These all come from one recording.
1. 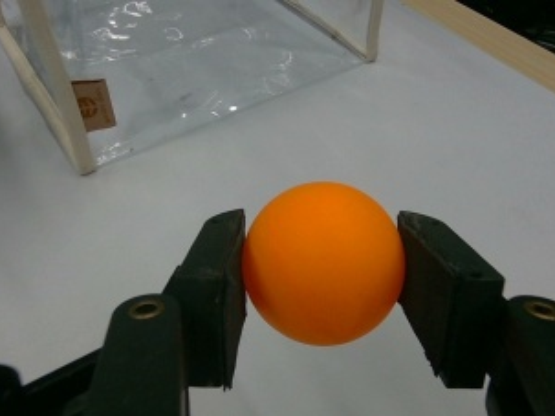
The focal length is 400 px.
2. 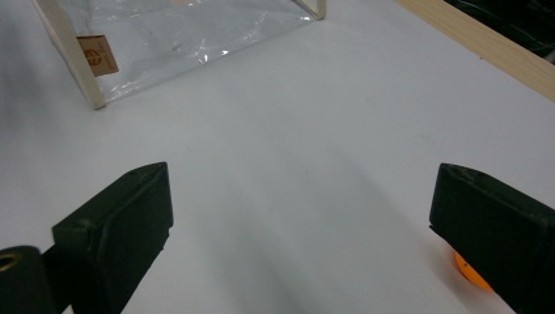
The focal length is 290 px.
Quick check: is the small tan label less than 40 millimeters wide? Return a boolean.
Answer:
true
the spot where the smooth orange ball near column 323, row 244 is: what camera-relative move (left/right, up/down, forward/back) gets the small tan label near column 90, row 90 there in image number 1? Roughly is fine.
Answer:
116 millimeters to the right, 76 millimeters down, 146 millimeters back
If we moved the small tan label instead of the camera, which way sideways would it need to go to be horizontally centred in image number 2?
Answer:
right
